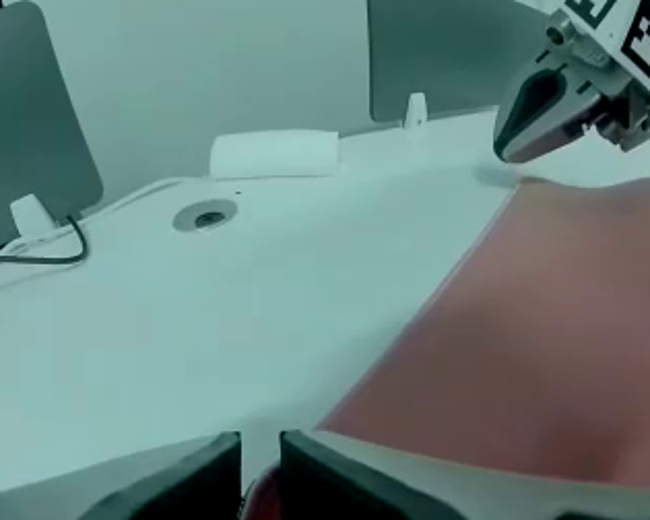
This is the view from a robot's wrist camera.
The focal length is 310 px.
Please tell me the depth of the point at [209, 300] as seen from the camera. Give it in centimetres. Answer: The point at [209, 300] sits about 19.4cm away.
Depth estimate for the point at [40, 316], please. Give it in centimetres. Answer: Depth: 17.7cm.
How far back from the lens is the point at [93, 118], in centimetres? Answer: Roughly 28.7cm from the viewpoint.
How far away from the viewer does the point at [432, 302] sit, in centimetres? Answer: The depth is 18.9cm.
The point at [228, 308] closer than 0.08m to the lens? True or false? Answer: false
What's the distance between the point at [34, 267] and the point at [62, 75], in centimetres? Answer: Around 21.2cm.
